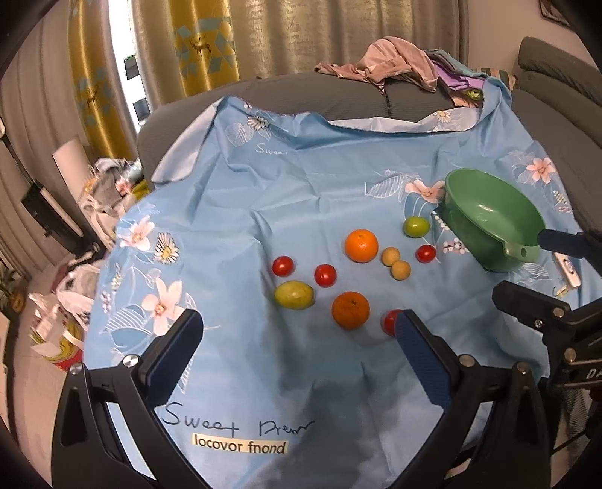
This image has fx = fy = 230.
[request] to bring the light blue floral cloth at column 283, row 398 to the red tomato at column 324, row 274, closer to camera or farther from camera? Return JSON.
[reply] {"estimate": "farther"}
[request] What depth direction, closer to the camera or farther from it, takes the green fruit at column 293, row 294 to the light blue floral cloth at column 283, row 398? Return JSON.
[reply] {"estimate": "closer"}
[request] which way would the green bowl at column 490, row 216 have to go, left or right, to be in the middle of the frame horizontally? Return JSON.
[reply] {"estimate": "left"}
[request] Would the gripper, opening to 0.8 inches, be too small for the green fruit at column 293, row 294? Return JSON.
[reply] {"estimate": true}
